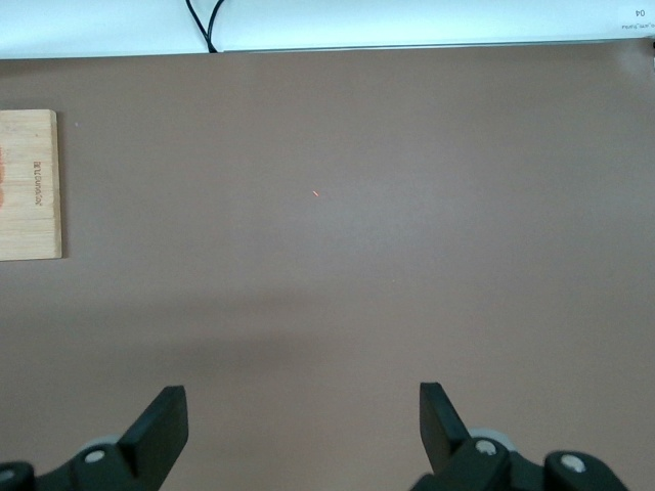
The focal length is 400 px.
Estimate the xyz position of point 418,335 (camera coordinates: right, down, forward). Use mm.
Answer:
(147, 147, 661)

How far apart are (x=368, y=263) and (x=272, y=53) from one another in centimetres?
38.4

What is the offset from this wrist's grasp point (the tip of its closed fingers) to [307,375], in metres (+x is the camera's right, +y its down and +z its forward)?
(-0.026, 0.154, 0.491)

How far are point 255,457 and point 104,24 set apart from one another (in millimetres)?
759

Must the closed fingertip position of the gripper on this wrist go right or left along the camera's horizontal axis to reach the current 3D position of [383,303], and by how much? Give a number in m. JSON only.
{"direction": "right", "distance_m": 0.099}

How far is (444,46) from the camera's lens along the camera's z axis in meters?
0.67

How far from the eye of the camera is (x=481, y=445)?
0.343 feet

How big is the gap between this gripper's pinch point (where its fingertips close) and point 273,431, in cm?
55.3

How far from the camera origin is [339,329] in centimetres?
65.7

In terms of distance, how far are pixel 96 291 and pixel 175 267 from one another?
0.442ft

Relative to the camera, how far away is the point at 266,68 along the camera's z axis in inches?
25.77

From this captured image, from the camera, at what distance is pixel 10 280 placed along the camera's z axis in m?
0.64

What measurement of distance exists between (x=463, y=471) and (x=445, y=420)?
0.02 metres

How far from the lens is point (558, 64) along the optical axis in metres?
0.67

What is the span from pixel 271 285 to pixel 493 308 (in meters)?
0.37

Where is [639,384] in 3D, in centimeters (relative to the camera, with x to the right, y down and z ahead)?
(53.0, 23.5, 67.2)

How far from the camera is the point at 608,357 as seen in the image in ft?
2.20

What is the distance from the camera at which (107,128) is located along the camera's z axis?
2.120 feet

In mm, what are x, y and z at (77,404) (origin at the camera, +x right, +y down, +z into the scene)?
(-414, 258, 643)

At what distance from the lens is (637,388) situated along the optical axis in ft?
2.21

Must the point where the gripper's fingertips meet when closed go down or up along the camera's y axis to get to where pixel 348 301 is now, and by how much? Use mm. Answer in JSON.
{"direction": "down", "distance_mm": 30}

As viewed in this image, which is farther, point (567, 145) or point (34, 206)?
point (567, 145)

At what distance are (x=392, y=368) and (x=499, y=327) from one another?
19.4 cm
